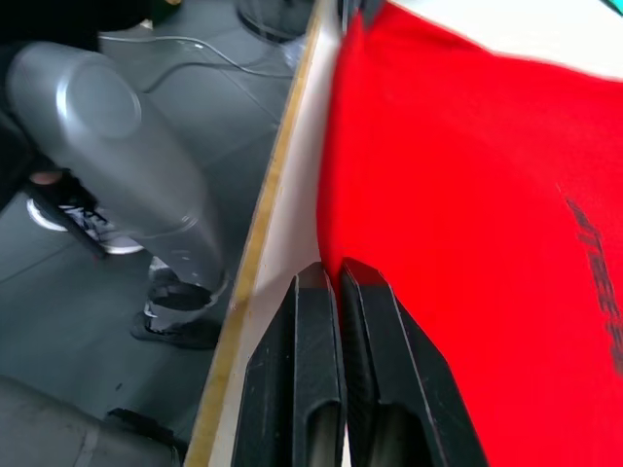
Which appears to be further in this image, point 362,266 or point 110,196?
point 110,196

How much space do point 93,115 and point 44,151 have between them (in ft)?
0.140

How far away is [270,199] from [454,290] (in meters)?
0.066

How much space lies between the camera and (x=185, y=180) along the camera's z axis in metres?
0.369

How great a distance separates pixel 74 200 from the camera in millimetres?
751

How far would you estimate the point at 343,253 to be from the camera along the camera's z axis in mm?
121

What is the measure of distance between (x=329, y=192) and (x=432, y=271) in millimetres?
43

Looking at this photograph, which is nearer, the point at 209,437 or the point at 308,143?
the point at 209,437

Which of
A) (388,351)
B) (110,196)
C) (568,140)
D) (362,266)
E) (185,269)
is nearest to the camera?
(388,351)

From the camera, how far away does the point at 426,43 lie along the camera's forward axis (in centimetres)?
19.6

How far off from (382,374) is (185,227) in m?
0.357

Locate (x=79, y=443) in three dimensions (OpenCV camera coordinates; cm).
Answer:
(-16.9, 15.2, 27.7)

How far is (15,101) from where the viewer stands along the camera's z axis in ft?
0.809

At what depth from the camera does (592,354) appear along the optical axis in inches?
5.02

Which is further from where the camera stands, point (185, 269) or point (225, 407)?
point (185, 269)

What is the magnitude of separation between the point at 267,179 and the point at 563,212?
12.6 centimetres

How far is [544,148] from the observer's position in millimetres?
186

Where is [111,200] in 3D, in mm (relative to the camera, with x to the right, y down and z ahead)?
(-170, -28, 324)

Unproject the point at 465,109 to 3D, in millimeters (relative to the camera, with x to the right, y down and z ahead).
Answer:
(74, -60, 184)

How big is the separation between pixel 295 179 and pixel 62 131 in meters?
0.213

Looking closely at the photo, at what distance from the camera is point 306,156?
0.459 feet

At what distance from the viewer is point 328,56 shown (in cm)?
17.5

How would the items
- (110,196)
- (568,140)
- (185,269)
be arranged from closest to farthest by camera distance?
(568,140)
(110,196)
(185,269)
